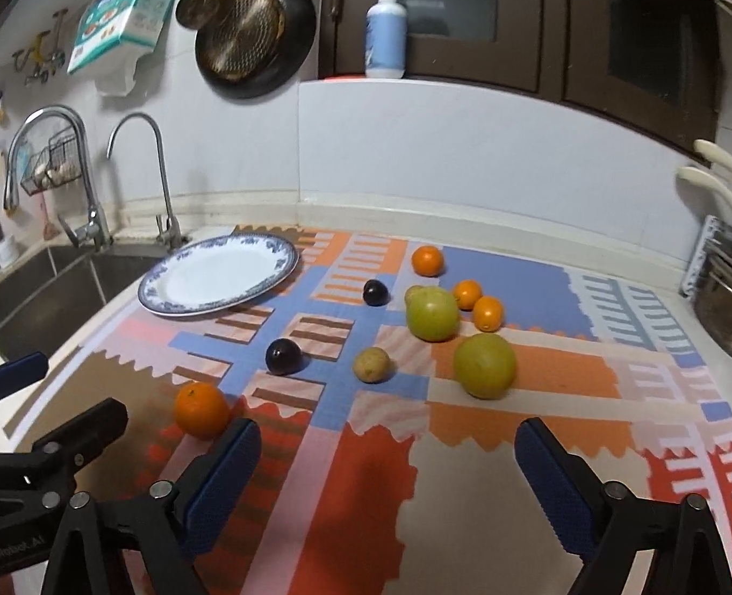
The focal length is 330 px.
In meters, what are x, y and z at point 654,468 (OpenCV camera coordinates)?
(0.225, 0.129, 0.157)

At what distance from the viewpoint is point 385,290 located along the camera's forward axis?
341 mm

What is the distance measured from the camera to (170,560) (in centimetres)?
4.0

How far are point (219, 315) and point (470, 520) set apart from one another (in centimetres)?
29.9

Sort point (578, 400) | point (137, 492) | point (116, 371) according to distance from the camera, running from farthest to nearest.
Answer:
point (116, 371) > point (578, 400) > point (137, 492)

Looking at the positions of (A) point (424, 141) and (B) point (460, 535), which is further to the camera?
(A) point (424, 141)

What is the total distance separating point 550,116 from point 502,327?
32.4cm

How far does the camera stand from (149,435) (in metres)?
0.196

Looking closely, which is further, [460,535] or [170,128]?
[170,128]

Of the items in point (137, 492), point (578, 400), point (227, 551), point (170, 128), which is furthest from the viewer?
point (170, 128)

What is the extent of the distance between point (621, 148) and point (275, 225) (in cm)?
57.5

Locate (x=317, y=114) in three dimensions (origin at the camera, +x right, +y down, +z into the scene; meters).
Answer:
(-0.078, -0.284, 0.455)

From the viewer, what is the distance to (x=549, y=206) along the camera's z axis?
1.446 ft

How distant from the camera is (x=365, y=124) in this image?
0.450 metres

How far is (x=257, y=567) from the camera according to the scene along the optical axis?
0.419 ft

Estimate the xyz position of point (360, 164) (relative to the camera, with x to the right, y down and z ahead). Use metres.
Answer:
(-0.010, -0.206, 0.484)

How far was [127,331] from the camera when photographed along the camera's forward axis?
30.3 cm

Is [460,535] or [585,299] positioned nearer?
[460,535]

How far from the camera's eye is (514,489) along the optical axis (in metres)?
0.168

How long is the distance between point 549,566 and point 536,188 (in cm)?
47.3

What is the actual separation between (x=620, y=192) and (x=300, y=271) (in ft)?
1.632

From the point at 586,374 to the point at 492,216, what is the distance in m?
0.295

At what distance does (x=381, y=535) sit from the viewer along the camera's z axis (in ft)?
0.489
